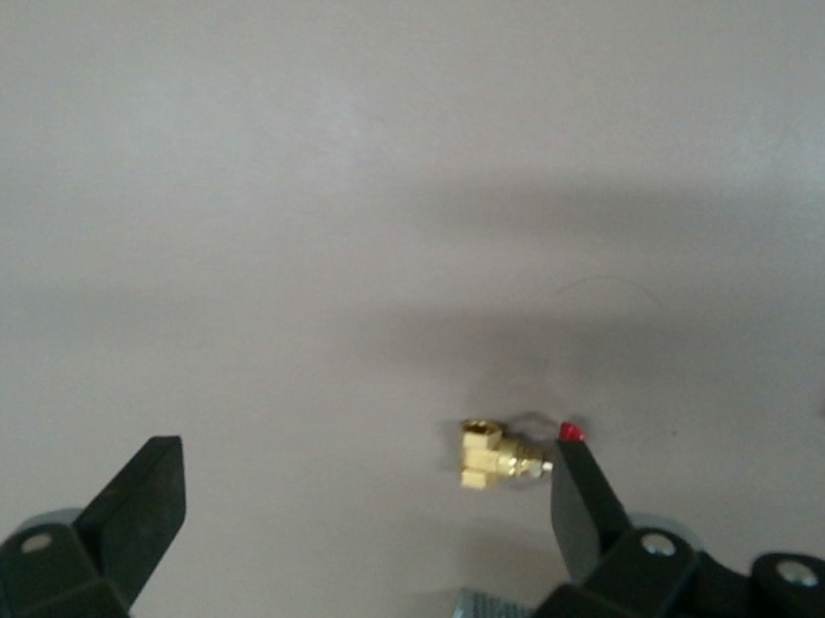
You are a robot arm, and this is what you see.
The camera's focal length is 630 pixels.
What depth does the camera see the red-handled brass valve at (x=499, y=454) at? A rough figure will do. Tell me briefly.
I'd say 372 mm.

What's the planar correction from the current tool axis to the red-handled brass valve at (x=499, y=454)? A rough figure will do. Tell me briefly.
Shift 65 mm to the right and 85 mm down.

